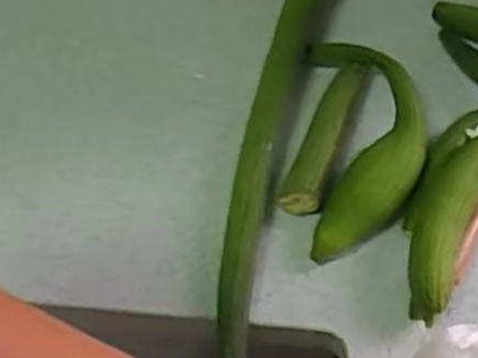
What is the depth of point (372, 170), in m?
0.616
